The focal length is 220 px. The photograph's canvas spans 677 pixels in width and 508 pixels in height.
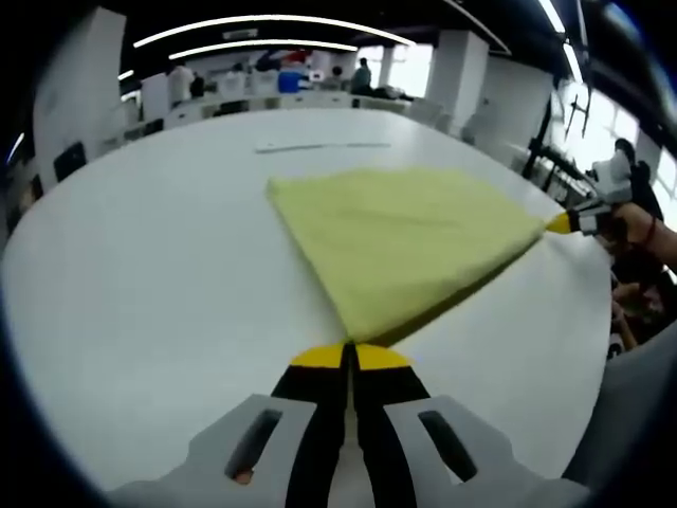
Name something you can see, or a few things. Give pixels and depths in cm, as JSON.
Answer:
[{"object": "pale yellow garment", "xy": [407, 238], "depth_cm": 19.9}, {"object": "white table", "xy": [159, 275], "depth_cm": 14.7}]

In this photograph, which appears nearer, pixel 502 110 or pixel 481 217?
pixel 481 217

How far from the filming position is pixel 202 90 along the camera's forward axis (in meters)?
3.373

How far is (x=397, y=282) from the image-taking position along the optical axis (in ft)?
0.524

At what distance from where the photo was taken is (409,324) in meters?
0.139

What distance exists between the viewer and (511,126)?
2.906 metres

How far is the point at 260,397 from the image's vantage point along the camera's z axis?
0.061 m

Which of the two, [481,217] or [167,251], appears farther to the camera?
[481,217]

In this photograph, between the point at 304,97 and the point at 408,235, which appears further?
the point at 304,97

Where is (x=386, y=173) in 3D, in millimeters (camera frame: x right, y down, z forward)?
(58, -115, 318)

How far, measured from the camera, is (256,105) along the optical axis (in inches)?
71.81

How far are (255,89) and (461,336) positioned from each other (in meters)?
2.438

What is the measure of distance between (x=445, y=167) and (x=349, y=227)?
0.319 metres

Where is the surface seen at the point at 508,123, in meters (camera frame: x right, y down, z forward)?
(3.044, -2.400, 2.930)

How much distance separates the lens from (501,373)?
0.362ft

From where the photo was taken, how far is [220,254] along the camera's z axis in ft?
0.567

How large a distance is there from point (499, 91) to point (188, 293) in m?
5.087

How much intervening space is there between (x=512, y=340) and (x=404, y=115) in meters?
2.727
